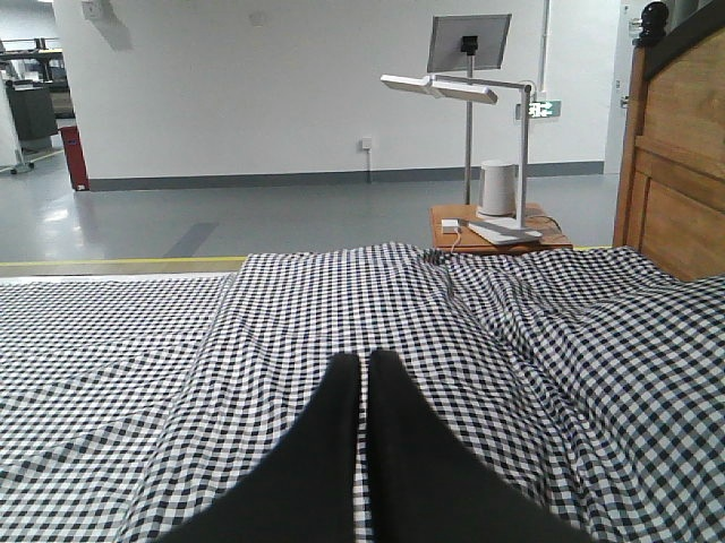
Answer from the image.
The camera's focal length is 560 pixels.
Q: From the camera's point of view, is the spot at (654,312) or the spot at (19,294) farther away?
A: The spot at (19,294), it's more distant.
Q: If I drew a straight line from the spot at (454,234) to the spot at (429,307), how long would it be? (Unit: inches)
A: About 29 inches apart.
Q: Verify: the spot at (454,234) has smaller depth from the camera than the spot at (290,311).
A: nope
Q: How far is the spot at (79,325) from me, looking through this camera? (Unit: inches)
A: The spot at (79,325) sits about 49 inches away.
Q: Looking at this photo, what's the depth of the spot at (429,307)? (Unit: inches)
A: Maybe 42 inches.
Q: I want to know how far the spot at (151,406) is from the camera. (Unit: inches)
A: Its depth is about 37 inches.
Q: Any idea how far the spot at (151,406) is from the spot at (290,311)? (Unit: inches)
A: 12 inches or so.
